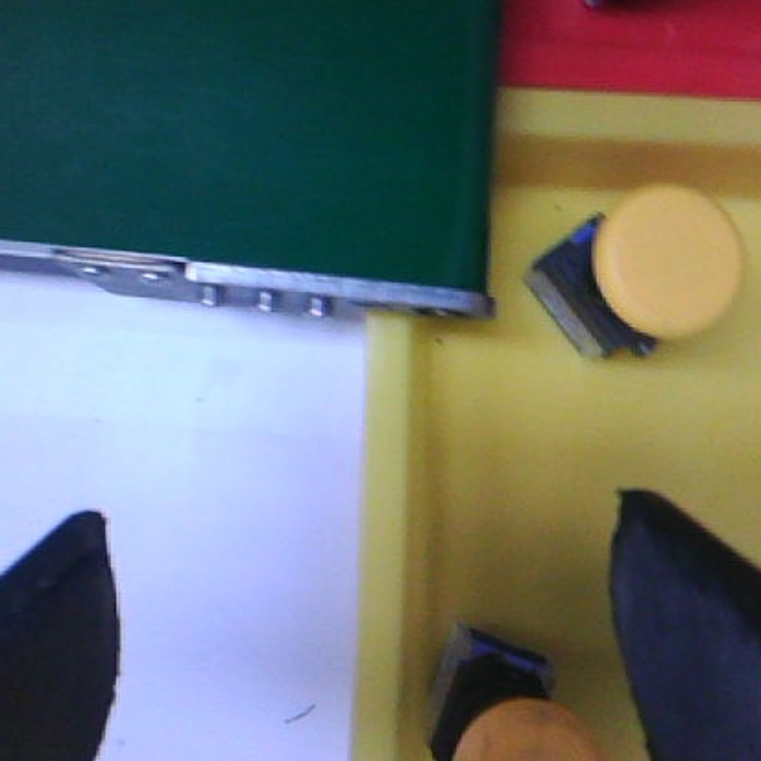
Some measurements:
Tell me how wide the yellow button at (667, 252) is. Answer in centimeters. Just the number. 4
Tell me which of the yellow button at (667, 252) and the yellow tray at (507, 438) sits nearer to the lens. yellow button
